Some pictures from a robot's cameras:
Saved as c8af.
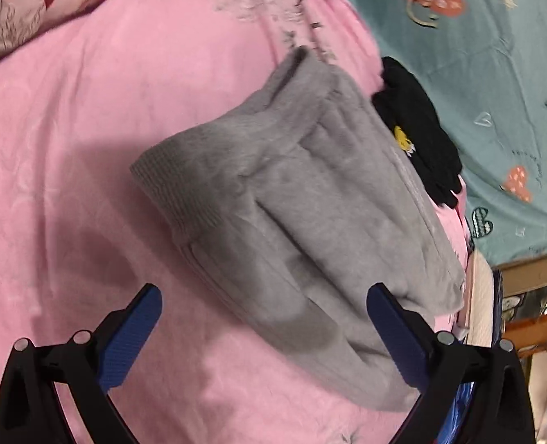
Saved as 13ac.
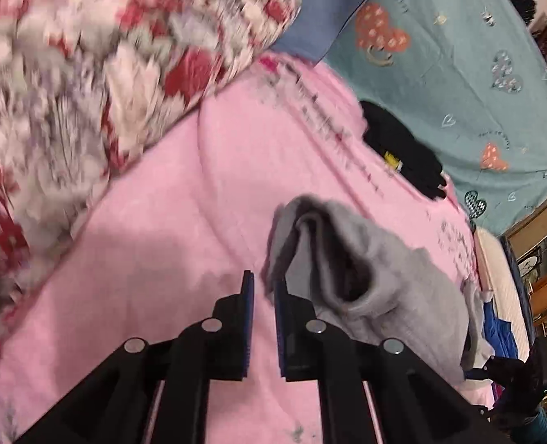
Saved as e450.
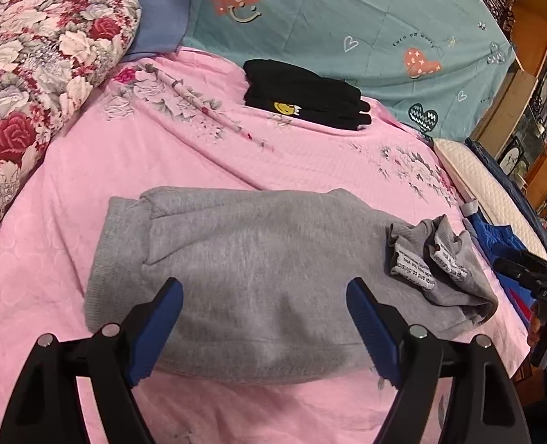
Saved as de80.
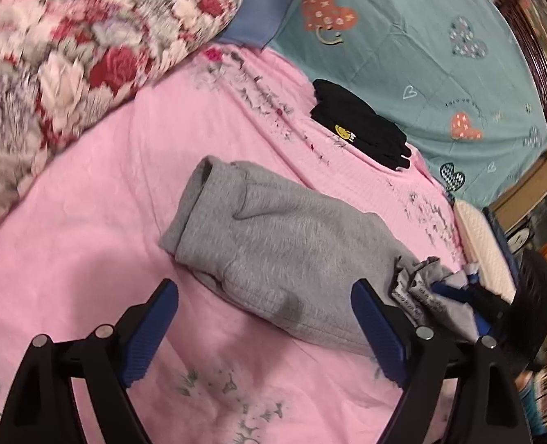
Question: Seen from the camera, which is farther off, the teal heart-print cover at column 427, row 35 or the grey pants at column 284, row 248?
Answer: The teal heart-print cover, I'd say.

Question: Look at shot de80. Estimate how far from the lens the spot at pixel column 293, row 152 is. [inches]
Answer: I'd estimate 15.6 inches.

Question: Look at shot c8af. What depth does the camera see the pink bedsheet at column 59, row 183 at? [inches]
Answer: I'd estimate 3.6 inches.

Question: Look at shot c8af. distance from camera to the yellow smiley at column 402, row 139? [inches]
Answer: Estimated at 13.3 inches.

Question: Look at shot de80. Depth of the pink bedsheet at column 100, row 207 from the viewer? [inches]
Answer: That's 7.2 inches.

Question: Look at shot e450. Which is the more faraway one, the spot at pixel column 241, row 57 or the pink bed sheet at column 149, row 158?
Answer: The spot at pixel column 241, row 57, by depth.

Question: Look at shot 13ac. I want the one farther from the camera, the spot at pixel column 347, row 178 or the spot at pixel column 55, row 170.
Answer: I'd go with the spot at pixel column 347, row 178.

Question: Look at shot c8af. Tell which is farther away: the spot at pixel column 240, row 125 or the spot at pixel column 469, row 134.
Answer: The spot at pixel column 469, row 134, it's more distant.

